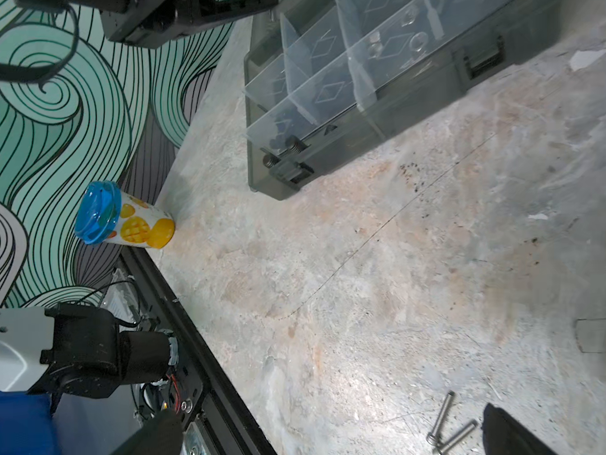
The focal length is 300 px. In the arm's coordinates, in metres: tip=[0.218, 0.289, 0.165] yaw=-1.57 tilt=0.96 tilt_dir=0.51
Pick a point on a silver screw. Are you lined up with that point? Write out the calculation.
Silver screw: at (431, 439)
Where the gripper would land if it went straight down: (451, 393)
Offset right in the image ≈ -0.016 m
Offset up in the image ≈ -0.029 m
Image right, in the arm's axes = (cos(yaw), sin(yaw)) = (cos(-1.57), sin(-1.57)) = (0.001, -1.000)
Image up, in the arm's axes = (-sin(yaw), cos(yaw)) = (1.000, 0.001)
Move = offset right × image right + offset up × image up = -0.016 × (0.001, -1.000) + (-0.029) × (1.000, 0.001) = (-0.029, 0.016) m
Target = tip + move = (0.218, 0.289) + (-0.029, 0.016) = (0.189, 0.305) m
Length of the move = √((-0.029)² + 0.016²) = 0.033 m
Lined up (within 0.02 m)? 0.033 ≥ 0.02, so no
